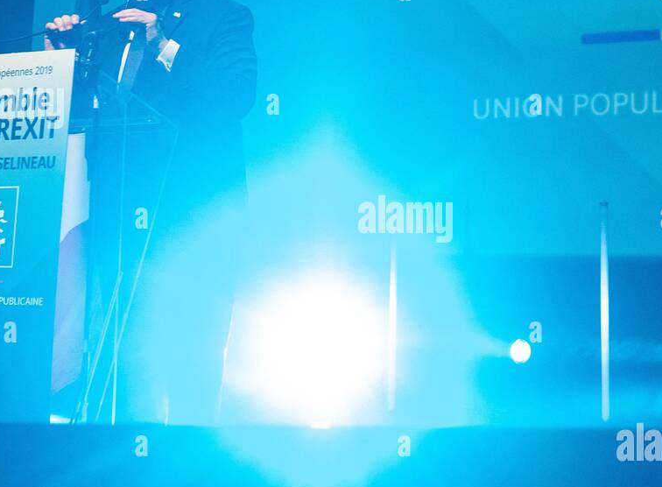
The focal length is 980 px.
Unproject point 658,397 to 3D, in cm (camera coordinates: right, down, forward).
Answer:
(99, 47, 291)

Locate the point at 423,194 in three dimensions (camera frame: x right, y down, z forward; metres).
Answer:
(0.30, -0.16, 3.18)

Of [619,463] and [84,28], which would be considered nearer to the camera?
[619,463]

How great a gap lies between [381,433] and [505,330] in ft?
1.73

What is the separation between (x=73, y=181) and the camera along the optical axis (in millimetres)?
3350

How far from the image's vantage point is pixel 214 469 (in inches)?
119

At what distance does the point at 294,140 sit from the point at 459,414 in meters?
1.05

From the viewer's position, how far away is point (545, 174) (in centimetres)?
311

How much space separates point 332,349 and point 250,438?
0.40 meters

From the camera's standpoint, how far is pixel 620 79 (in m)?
3.03

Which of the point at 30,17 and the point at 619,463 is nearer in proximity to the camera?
the point at 619,463

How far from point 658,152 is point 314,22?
1.19 m

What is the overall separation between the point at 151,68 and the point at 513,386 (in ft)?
5.31

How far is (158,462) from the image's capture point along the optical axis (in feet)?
10.1

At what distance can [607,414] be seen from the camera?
2.95 metres

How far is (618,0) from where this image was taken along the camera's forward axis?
302 centimetres

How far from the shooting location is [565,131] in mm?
3096

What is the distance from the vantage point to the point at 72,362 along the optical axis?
3312mm

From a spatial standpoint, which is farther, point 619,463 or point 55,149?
point 55,149

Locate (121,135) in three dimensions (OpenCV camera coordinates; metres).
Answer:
(-0.70, -0.36, 3.36)

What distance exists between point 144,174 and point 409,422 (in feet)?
3.97
